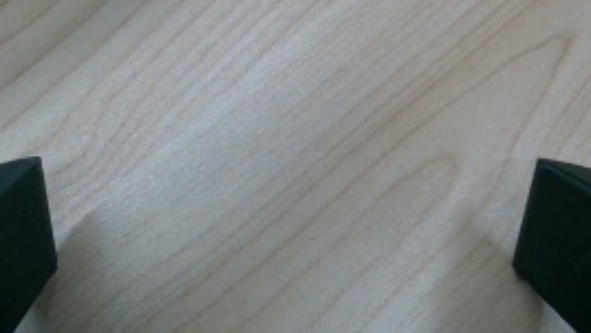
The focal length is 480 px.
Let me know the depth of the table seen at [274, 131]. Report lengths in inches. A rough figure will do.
5 in
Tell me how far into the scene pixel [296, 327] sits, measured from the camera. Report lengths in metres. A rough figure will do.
0.10 m
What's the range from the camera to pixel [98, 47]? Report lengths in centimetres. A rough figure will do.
13 cm
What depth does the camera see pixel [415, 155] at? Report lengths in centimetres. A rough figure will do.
12 cm
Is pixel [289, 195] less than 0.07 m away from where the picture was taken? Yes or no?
no
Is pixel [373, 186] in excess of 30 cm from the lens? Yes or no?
no
